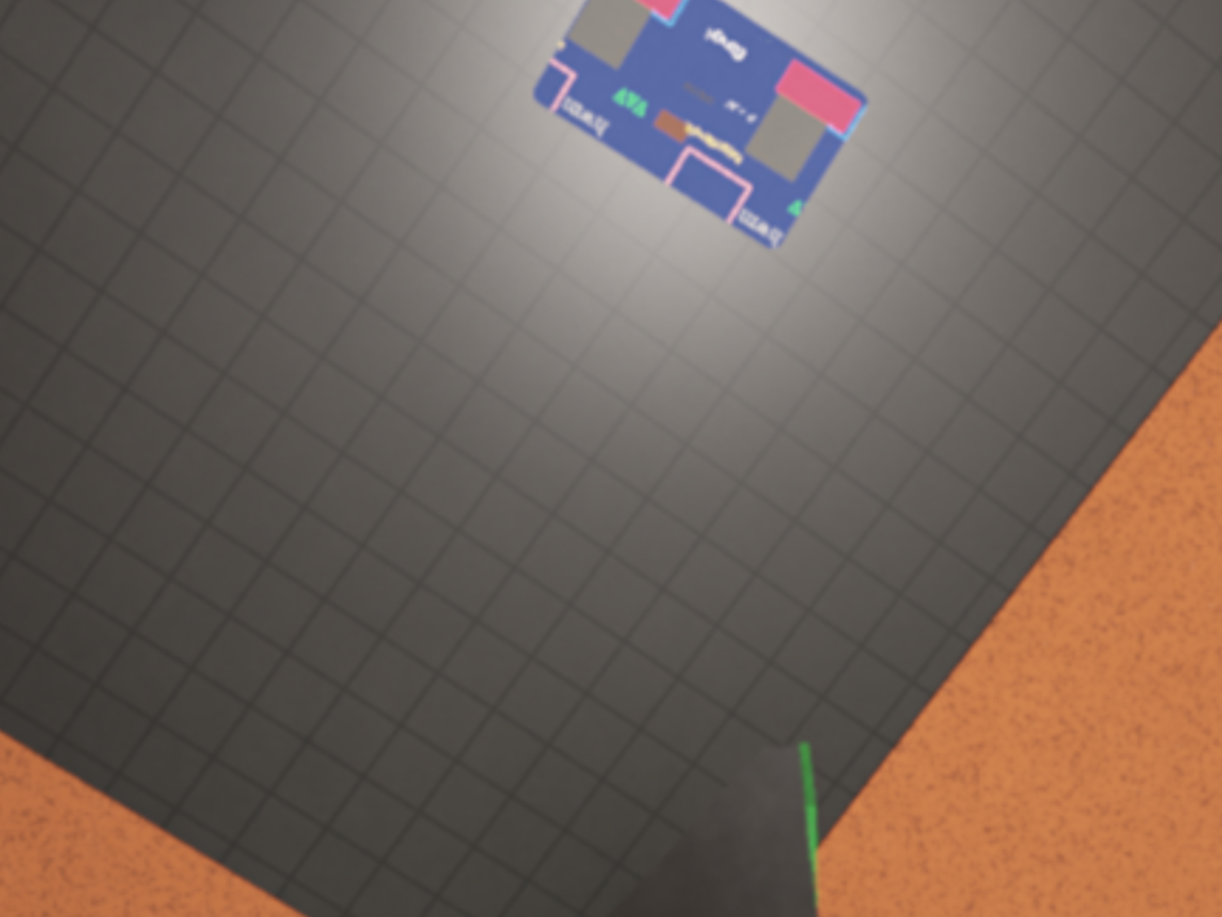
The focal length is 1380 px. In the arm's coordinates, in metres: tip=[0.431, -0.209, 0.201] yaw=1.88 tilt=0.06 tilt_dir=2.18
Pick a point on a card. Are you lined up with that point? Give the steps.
Card: pixel (698, 94)
Where the gripper would land: (796, 403)
Error right in the image ~ -0.027 m
Error up in the image ~ 0.094 m
Image right, in the arm's axes = (cos(yaw), sin(yaw)) = (cos(1.88), sin(1.88)) = (-0.304, 0.953)
Image up, in the arm's axes = (-sin(yaw), cos(yaw)) = (-0.953, -0.304)
Move = error right * image right + error up * image up = -0.027 * (-0.304, 0.953) + 0.094 * (-0.953, -0.304) = (-0.081, -0.054) m
Target = tip + move = (0.431, -0.209) + (-0.081, -0.054) = (0.350, -0.263) m
Distance to move = sqrt((-0.081)**2 + (-0.054)**2) = 0.097 m
Lined up (within 0.02 m)? 0.097 >= 0.02, so no
